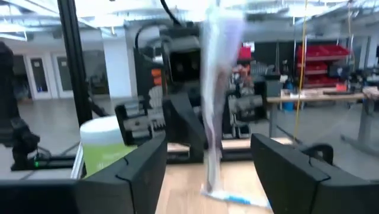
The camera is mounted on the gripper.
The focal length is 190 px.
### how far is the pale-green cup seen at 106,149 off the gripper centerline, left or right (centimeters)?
left: 17.0 centimeters

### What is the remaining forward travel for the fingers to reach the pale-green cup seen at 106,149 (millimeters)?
215 millimeters

